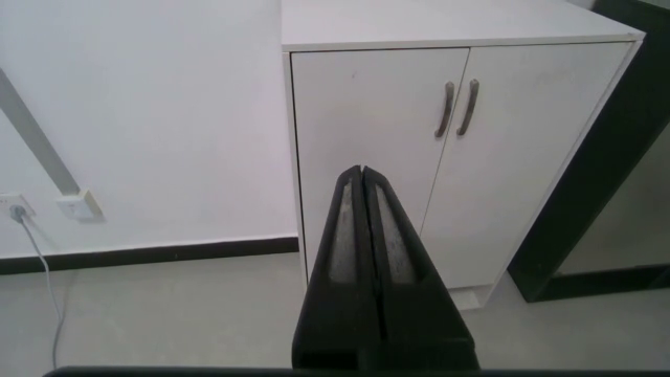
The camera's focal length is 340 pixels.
What's the spatial distance between the spot at pixel [565, 140] and the spot at pixel [554, 306]?
A: 660 millimeters
B: 387 millimeters
A: 660 millimeters
the spot at pixel [497, 340] vs the spot at pixel [452, 48], which is further away
A: the spot at pixel [497, 340]
B: the spot at pixel [452, 48]
A: the spot at pixel [497, 340]
How far is it from the spot at pixel [527, 290] over to the spot at pixel [497, 340]?
A: 327 millimeters
B: 173 millimeters
B: 173 millimeters
Tell me whether the spot at pixel [554, 306] is closer to the camera than the spot at pixel [565, 140].
A: No
B: Yes
A: No
Is the distance from the camera to the spot at pixel [65, 90] greater than the distance to the spot at pixel [527, 290]?
A: Yes
B: No
B: No
